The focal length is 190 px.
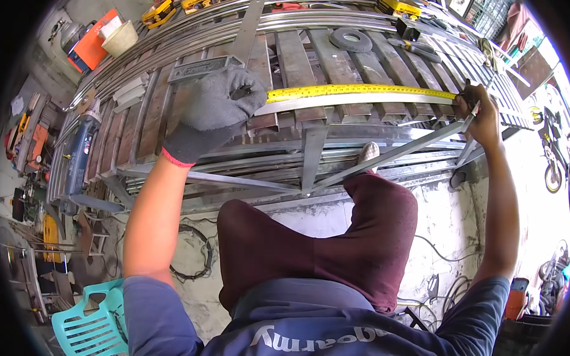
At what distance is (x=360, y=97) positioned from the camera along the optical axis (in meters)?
0.28

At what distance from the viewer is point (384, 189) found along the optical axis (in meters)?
0.47

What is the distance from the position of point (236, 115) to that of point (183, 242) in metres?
1.16

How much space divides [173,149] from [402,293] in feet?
4.46

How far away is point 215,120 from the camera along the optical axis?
22.8 cm

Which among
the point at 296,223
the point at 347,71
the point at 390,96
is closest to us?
the point at 390,96

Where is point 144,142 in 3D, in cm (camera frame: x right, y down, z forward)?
(-26.9, -7.0, 29.4)

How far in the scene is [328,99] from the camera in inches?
11.01

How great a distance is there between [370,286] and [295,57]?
0.54 m

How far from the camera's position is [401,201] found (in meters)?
0.40

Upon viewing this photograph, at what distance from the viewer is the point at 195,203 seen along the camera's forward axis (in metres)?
0.99

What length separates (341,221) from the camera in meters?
1.06

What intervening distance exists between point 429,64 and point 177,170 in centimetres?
60.6

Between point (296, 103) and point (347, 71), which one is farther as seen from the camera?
point (347, 71)

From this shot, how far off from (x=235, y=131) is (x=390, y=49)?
0.41 meters

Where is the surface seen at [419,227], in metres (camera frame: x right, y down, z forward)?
(0.893, 0.321, 1.024)

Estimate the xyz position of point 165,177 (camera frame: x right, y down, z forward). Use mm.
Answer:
(-168, -2, 235)

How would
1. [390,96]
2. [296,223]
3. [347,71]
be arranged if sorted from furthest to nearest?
1. [296,223]
2. [347,71]
3. [390,96]

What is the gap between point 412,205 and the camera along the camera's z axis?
400mm

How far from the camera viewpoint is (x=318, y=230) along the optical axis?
1.05 metres

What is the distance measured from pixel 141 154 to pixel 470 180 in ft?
6.36

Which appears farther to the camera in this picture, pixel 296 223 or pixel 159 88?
pixel 296 223
